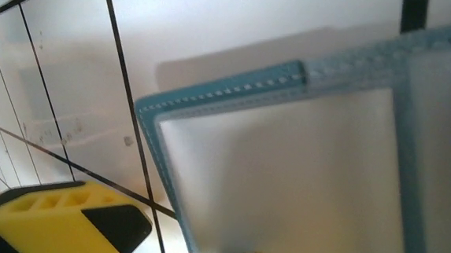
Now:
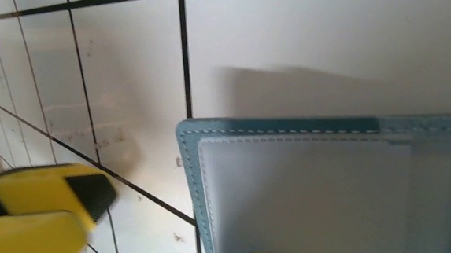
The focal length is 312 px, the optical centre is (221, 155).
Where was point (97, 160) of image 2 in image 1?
[65, 156]
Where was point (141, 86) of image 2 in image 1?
[85, 69]
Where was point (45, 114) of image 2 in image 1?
[19, 119]
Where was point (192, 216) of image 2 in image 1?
[145, 195]
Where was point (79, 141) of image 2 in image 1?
[49, 140]
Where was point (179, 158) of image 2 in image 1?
[127, 137]
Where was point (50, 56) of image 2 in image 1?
[13, 57]
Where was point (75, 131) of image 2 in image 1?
[44, 130]
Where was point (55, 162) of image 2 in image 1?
[34, 166]
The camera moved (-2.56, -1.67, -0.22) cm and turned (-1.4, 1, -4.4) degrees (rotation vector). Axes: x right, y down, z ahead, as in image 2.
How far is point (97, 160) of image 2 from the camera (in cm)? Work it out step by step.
Match in image 1: (65, 156)
Lens distortion: small
Without the rotation = (65, 156) rotated by (1.4, -1, 4.4) degrees = (59, 136)
Disparity in x = 59 − 97 = -38 px
Pixels from centre = 59 − 221 = -162 px
Depth = (focal length × move right − pixels from centre × move ahead) ÷ disparity = (312 × (-2.56) − (-162) × (-0.22)) ÷ (-38) = (-798.72 − 35.64) ÷ (-38) = -834.36 ÷ (-38) = 22.0 cm
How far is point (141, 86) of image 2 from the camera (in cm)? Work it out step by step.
Match in image 1: (85, 69)
Lens distortion: small
Without the rotation = (85, 69) rotated by (1.4, -1, 4.4) degrees = (85, 49)
Disparity in x = 85 − 141 = -56 px
Pixels from centre = 85 − 221 = -136 px
Depth = (focal length × move right − pixels from centre × move ahead) ÷ disparity = (312 × (-2.56) − (-136) × (-0.22)) ÷ (-56) = (-798.72 − 29.92) ÷ (-56) = -828.64 ÷ (-56) = 14.8 cm
